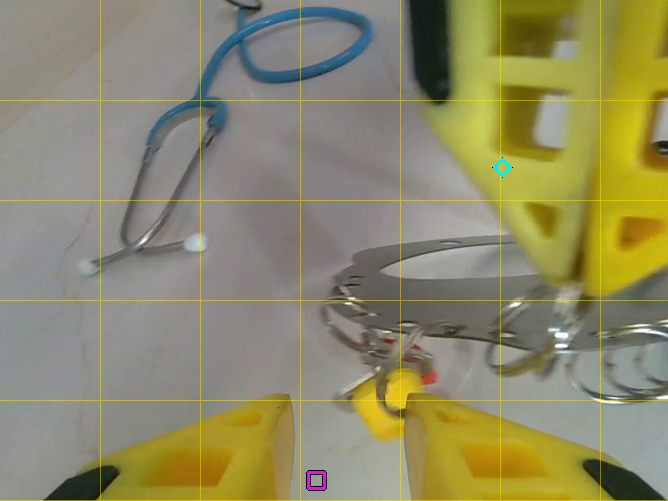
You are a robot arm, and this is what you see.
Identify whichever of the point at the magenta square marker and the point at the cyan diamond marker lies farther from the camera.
point at the magenta square marker
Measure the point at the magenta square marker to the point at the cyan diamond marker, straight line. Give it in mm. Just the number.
153
